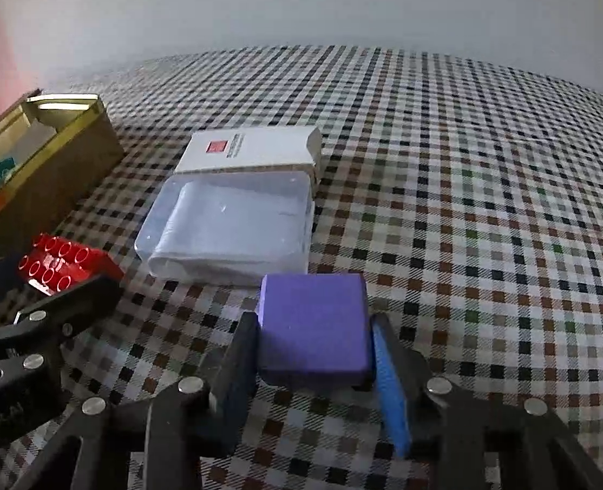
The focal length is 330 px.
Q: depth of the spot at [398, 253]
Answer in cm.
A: About 15.1 cm.
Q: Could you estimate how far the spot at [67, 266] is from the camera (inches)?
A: About 5.0 in.
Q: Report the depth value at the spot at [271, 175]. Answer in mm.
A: About 158 mm.
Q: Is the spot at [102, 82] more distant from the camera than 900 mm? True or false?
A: False.
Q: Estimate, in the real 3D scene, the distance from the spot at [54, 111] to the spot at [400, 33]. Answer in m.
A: About 0.386 m.
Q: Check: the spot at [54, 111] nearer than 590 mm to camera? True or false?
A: True.
